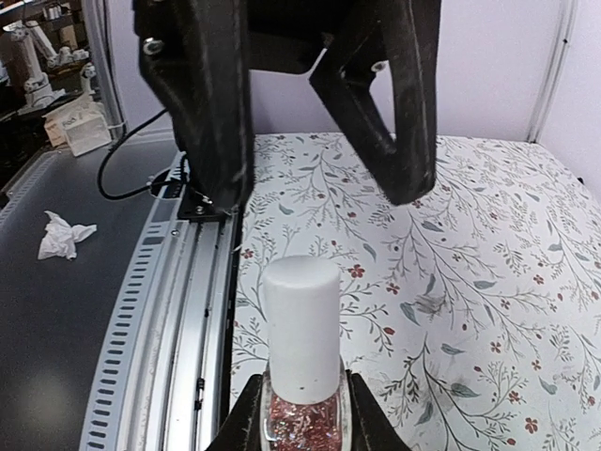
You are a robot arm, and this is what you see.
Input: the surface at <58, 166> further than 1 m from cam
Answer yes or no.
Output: no
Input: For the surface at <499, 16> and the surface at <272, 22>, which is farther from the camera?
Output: the surface at <499, 16>
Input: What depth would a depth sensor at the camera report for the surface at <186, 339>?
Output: It's roughly 0.288 m from the lens.
